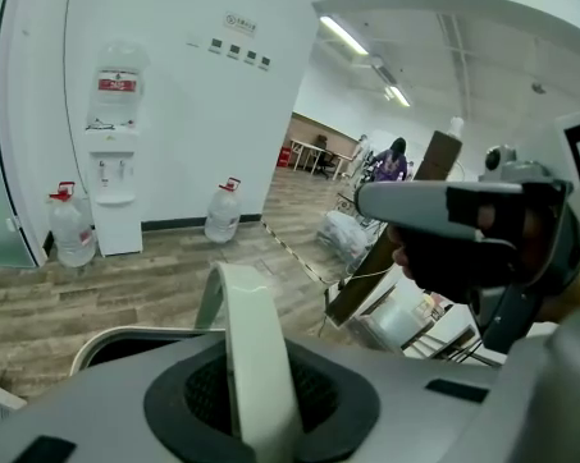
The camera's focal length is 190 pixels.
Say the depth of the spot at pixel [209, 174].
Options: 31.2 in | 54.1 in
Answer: 54.1 in
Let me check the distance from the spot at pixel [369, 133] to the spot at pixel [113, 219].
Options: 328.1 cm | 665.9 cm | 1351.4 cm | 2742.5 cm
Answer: 665.9 cm
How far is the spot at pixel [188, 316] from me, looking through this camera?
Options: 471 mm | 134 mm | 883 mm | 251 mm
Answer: 883 mm
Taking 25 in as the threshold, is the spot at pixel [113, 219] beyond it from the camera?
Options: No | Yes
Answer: Yes
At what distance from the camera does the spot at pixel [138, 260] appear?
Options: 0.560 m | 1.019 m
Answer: 1.019 m
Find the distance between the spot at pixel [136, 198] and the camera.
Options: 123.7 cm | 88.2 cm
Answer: 88.2 cm
